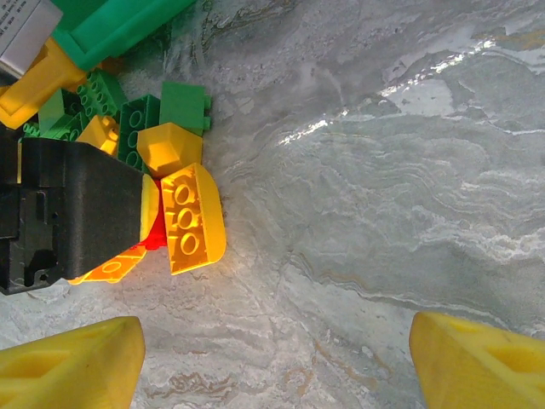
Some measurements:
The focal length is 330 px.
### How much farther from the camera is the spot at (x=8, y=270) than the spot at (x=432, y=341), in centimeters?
Approx. 5 cm

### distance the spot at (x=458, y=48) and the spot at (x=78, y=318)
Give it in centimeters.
Approx. 33 cm

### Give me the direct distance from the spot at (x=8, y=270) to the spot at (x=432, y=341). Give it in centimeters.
Approx. 15 cm

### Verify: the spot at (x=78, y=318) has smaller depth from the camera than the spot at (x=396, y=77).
No

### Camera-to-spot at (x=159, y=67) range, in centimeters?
Approx. 28 cm

